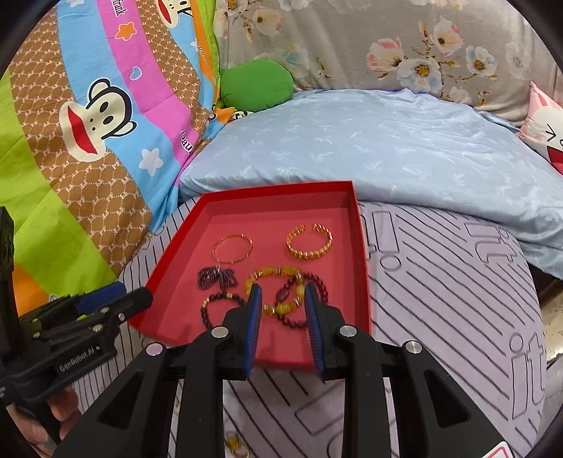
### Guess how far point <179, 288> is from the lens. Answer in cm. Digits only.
27.0

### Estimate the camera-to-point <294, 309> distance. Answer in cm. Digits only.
21.9

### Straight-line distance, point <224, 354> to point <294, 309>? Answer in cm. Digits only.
15.7

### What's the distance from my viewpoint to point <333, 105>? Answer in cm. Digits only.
69.6

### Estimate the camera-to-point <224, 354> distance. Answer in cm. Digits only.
7.0

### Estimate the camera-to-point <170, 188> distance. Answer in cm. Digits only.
43.8

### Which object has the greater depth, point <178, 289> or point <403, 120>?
point <403, 120>

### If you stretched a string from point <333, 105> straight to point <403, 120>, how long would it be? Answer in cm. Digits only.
29.5

